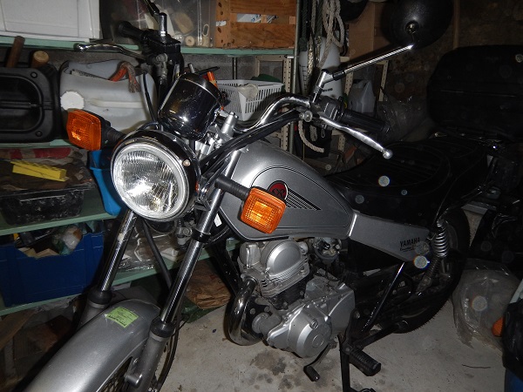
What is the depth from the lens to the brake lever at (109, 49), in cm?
88.5
